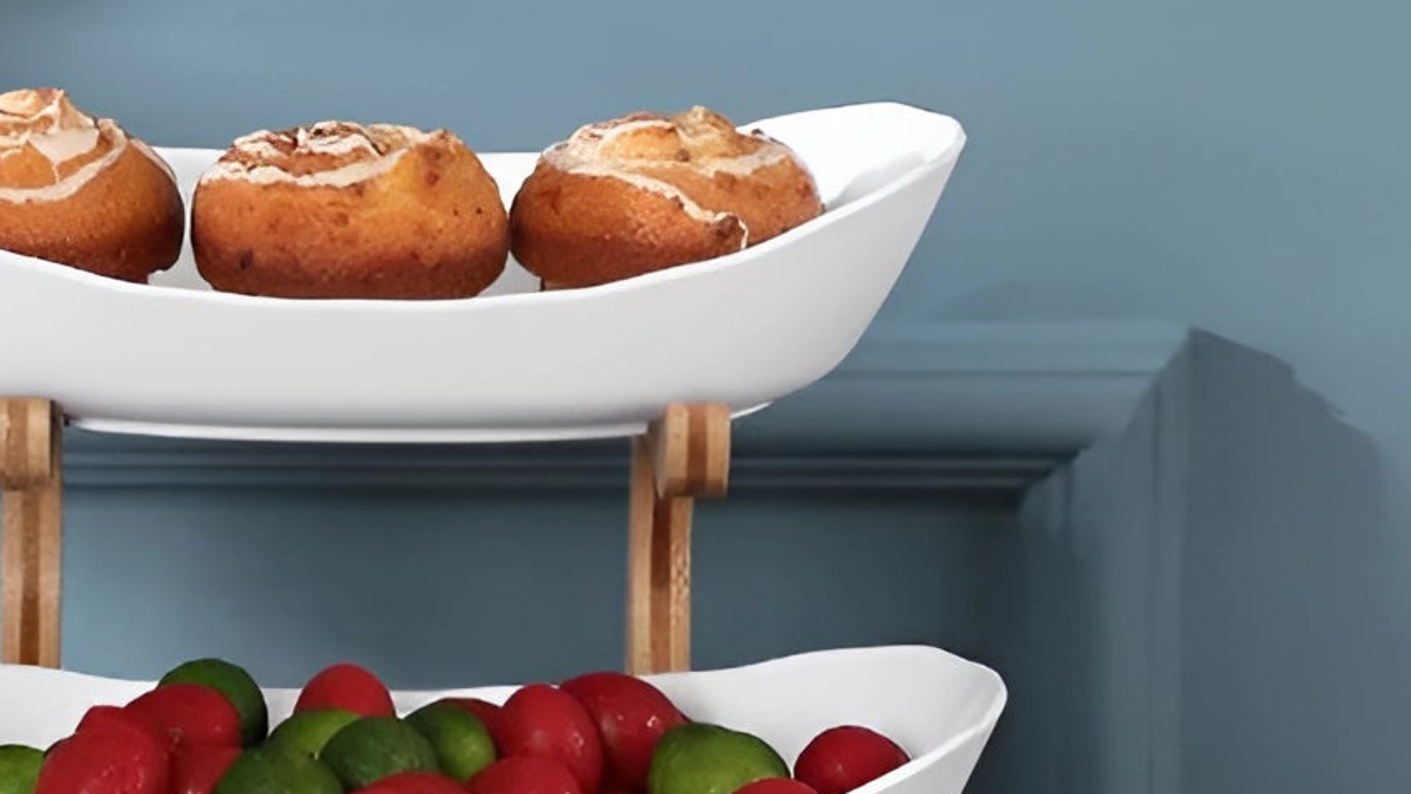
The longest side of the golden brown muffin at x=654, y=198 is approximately 2.9 inches.
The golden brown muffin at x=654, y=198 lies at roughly 46.9 inches from the camera.
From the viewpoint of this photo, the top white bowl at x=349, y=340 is 46.3 inches away.
